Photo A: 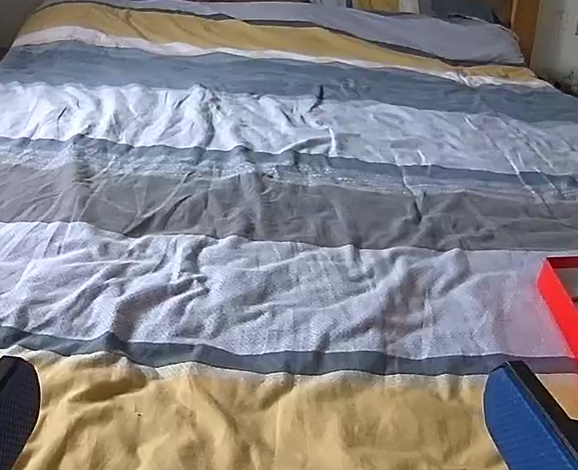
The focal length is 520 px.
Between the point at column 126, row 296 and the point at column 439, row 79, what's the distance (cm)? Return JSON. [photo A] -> {"answer_cm": 117}
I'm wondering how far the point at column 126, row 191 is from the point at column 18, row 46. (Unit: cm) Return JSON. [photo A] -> {"answer_cm": 101}
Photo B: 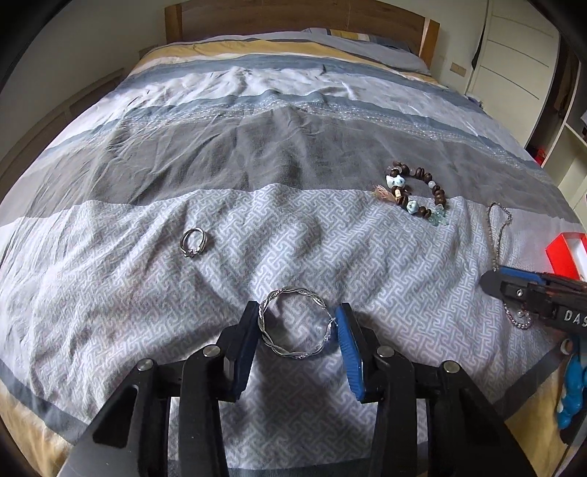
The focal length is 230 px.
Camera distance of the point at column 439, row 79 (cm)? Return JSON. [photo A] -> {"answer_cm": 138}
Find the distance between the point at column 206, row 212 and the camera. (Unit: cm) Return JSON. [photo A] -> {"answer_cm": 64}
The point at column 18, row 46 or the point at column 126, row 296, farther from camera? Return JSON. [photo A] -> {"answer": "point at column 18, row 46"}
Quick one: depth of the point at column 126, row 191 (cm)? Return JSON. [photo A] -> {"answer_cm": 67}
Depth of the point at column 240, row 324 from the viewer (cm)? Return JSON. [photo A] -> {"answer_cm": 47}
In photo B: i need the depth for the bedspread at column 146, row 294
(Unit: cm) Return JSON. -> {"answer_cm": 11}
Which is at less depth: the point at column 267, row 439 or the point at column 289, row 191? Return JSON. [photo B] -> {"answer": "point at column 267, row 439"}
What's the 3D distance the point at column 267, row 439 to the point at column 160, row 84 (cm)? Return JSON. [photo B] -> {"answer_cm": 78}
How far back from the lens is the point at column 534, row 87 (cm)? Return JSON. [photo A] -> {"answer_cm": 142}
